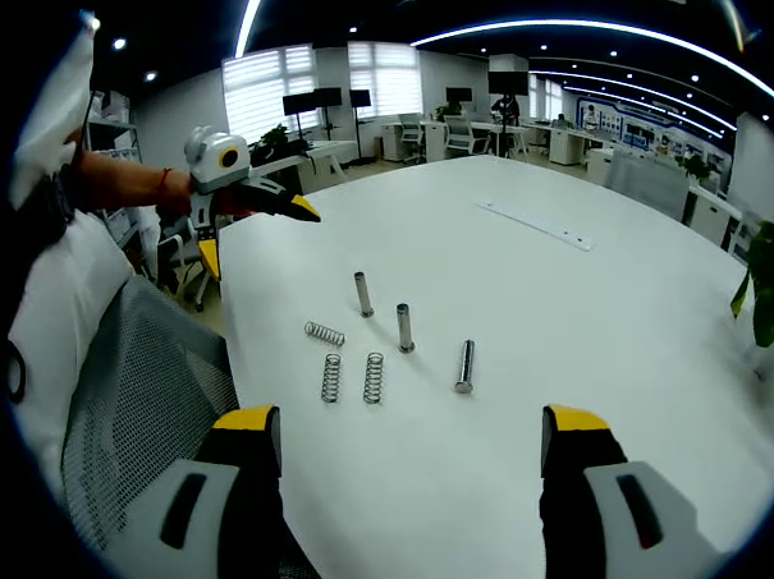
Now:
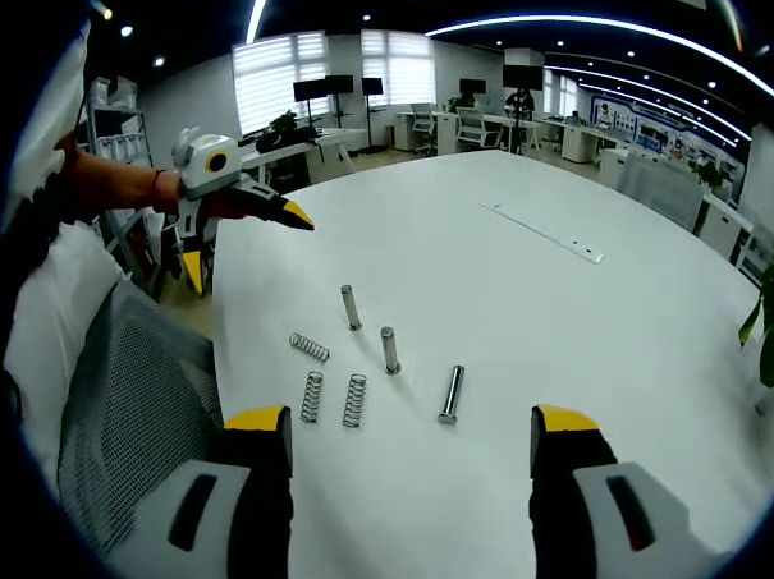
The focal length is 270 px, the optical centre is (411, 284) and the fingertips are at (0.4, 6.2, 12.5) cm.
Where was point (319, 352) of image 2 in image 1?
[334, 337]
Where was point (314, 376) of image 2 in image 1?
[331, 359]
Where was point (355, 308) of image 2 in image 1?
[367, 294]
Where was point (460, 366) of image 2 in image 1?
[470, 340]
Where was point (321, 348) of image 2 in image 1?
[336, 333]
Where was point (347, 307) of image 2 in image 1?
[360, 293]
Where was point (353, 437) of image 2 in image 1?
[374, 413]
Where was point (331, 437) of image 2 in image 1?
[352, 415]
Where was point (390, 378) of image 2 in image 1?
[406, 356]
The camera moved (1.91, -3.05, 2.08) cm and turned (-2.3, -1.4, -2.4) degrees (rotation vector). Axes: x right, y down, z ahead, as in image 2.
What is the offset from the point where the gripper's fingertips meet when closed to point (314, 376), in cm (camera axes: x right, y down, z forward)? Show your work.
Match in image 1: (331, 359)
Lens distortion: too large to triangulate
Depth: about 25.4 cm
Right of the camera: about -10.1 cm
Down from the camera: about 9.4 cm
From the fingertips = (right, down, depth) - fingertips = (-10.1, 9.4, 25.4) - (0.4, 6.2, 12.5) = (-10.5, 3.2, 12.9) cm
Is that point where the fingertips would close? no
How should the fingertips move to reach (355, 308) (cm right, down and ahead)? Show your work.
Match in image 1: (367, 294)
Lens distortion: small
Without the rotation = (367, 294) rotated by (2.3, 1.4, 2.4) degrees = (374, 281)
Disparity in y = 281 - 308 = -27 px
Pixels from centre = 281 - 284 = -3 px
Depth = (focal length * move down - pixels from centre * move ahead) / disparity = (270 * (-3.05) - (-3) * 2.08) / (-27) = (-823.5 - (-6.24)) / (-27) = -817.26 / (-27) = 30.3 cm
Right of the camera: about -6.5 cm
Down from the camera: about 2.7 cm
From the fingertips = (right, down, depth) - fingertips = (-6.5, 2.7, 30.3) - (0.4, 6.2, 12.5) = (-6.9, -3.5, 17.8) cm
Is that point where the fingertips would close? no
